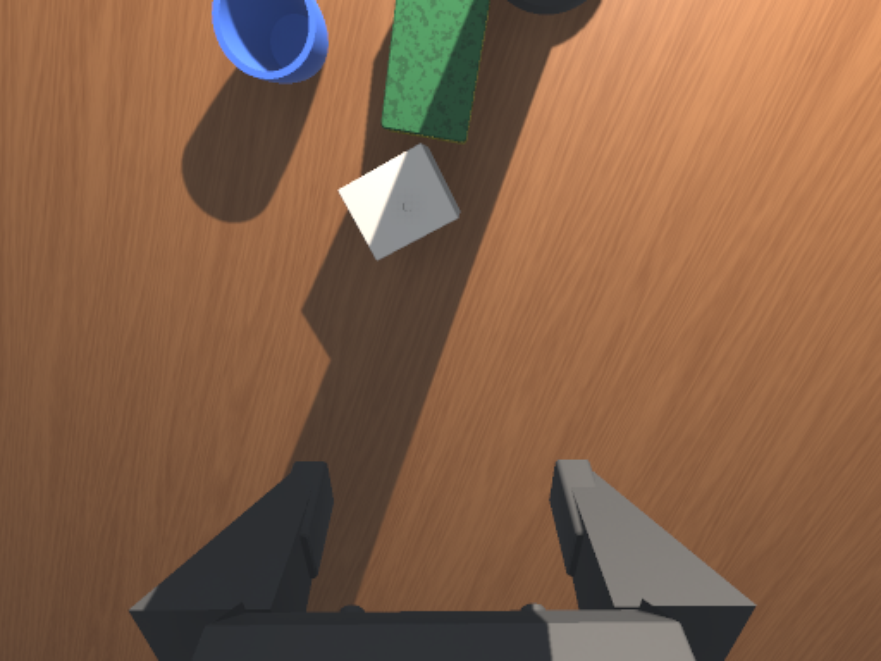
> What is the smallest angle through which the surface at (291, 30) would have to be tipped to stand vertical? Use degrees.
90
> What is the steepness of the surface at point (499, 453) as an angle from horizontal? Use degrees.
0
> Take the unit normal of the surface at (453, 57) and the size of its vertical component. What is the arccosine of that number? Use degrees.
0
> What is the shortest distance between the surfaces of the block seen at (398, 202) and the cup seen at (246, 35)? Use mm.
70
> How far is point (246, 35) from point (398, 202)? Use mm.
146
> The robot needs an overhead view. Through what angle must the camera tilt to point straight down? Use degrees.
18
